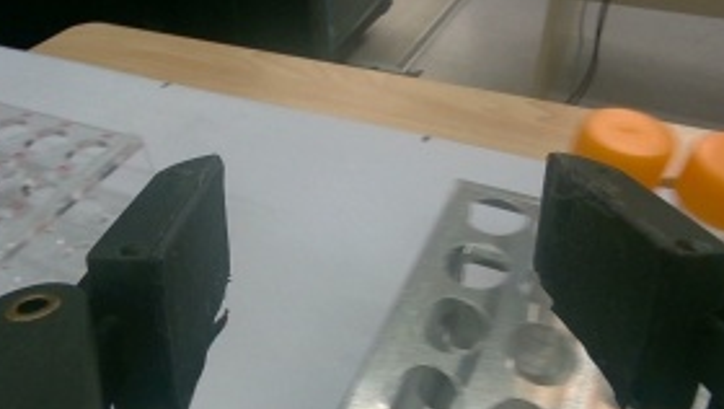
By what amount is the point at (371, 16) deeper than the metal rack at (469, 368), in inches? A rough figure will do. approximately 69 inches
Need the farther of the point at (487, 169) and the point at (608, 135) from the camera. the point at (487, 169)
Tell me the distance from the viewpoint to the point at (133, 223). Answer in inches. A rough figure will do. approximately 3 inches
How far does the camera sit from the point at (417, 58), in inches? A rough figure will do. approximately 74 inches
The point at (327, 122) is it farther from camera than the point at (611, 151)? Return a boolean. true
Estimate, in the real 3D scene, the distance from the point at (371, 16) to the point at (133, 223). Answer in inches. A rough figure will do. approximately 76 inches
